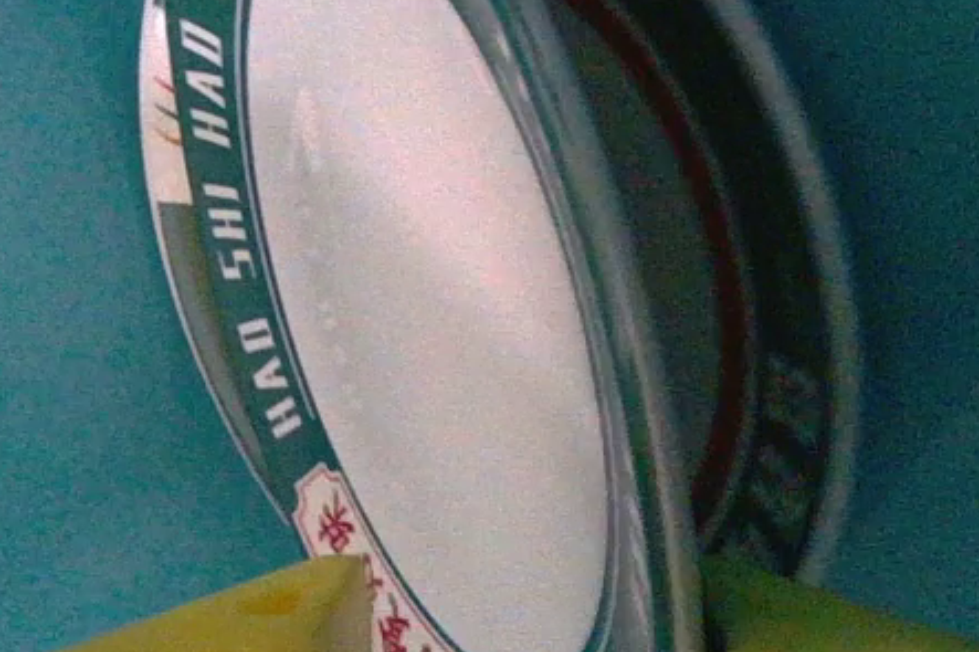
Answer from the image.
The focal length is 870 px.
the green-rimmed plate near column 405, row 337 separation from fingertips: 6.3 centimeters
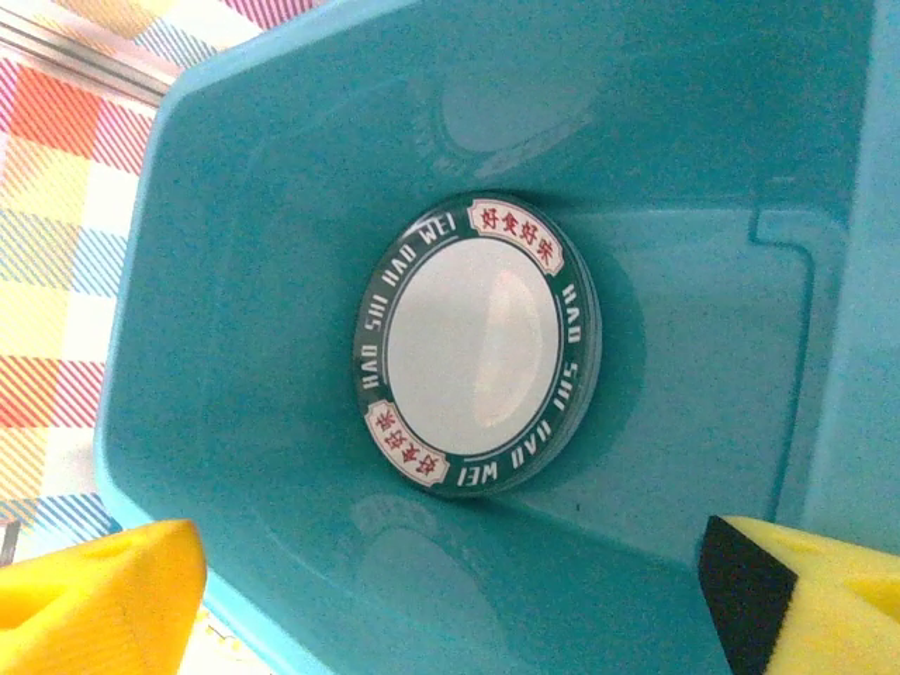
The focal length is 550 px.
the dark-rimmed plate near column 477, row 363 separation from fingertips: 24.6 centimeters
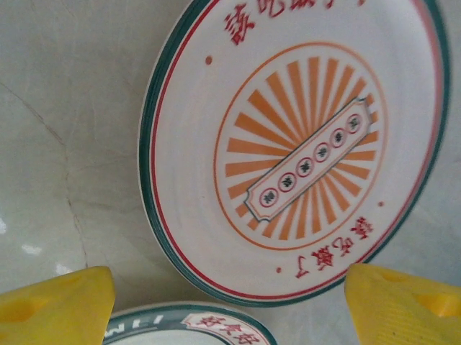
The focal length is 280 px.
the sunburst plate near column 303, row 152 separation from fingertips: 8.5 centimeters
